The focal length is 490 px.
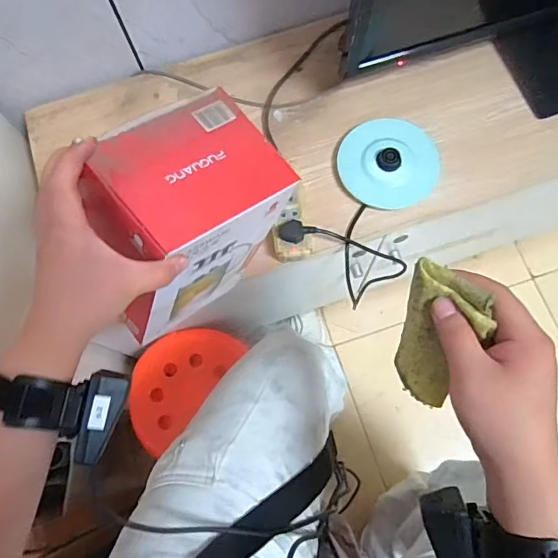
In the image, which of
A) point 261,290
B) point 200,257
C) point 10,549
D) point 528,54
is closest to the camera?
point 10,549

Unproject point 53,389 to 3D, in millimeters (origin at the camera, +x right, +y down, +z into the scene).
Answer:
(-169, 83, 365)

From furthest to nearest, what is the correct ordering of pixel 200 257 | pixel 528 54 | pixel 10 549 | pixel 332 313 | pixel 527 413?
pixel 332 313 > pixel 528 54 > pixel 200 257 > pixel 10 549 > pixel 527 413

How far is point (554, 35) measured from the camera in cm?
77.1

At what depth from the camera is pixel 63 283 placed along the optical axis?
1.187ft

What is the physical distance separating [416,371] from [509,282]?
3.183 feet

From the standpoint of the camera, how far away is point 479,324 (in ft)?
1.066

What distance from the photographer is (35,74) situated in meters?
0.784

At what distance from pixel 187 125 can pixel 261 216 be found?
10.8 cm

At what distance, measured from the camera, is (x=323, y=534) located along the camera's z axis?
0.561 meters

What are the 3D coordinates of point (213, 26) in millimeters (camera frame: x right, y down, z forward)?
(-110, -420, 807)

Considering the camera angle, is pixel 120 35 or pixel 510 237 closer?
pixel 120 35

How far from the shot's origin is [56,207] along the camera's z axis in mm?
358

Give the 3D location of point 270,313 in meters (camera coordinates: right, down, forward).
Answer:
(-0.020, 0.078, 1.100)

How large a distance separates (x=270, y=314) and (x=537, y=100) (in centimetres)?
65.7

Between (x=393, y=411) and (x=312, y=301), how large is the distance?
0.305 meters

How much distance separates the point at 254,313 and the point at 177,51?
0.542 metres

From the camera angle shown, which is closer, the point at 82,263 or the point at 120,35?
the point at 82,263

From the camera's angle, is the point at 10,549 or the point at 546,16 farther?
the point at 546,16

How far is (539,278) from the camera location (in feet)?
3.991

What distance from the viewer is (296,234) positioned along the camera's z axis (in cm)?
69.1

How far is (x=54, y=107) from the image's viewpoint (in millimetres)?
835

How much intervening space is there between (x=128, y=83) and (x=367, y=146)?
1.418ft
